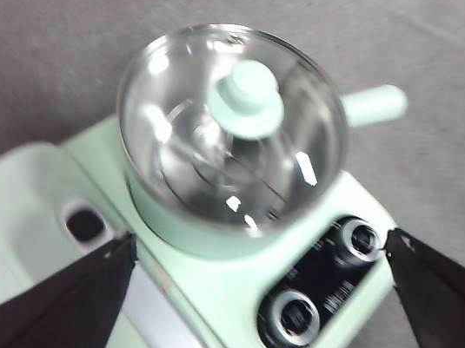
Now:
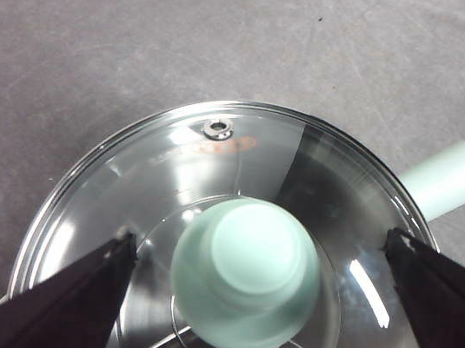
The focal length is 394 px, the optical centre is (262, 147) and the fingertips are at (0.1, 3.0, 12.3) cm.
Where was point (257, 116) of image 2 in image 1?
[257, 40]
